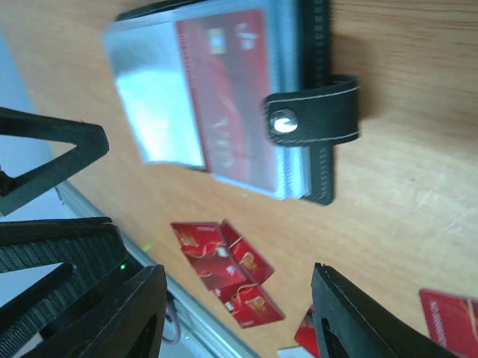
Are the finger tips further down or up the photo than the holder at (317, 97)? Down.
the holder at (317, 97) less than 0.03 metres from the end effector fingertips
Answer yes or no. No.
